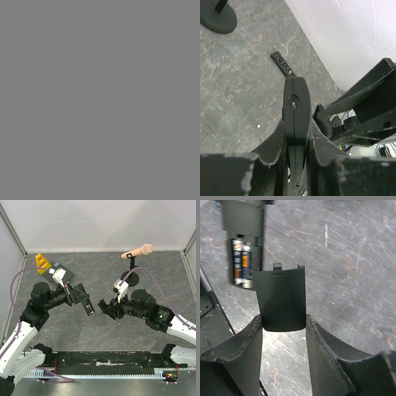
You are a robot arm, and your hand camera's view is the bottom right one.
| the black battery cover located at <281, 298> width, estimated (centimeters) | 3.6 |
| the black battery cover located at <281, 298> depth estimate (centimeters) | 13.2 |
